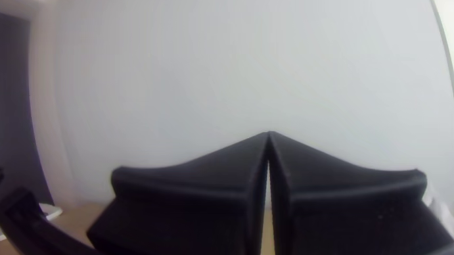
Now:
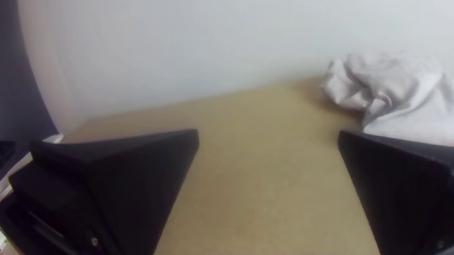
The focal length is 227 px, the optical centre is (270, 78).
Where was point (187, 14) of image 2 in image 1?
[195, 131]
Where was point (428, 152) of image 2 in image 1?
on the gripper
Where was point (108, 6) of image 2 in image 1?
[117, 102]
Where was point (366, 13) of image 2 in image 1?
[365, 136]
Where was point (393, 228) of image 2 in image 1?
on the gripper
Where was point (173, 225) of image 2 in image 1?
out of view
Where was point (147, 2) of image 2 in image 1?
[157, 111]
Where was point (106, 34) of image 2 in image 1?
[114, 129]
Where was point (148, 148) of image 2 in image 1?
on the gripper
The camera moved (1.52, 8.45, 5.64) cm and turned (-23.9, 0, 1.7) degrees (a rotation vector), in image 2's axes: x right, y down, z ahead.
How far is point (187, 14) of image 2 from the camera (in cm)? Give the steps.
Match in image 1: (195, 131)
Lens distortion: too large to triangulate
Depth ≈ 66.4 cm
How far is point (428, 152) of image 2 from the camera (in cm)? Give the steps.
Match in image 1: it moves with the camera, so can't triangulate
Depth ≈ 5.3 cm
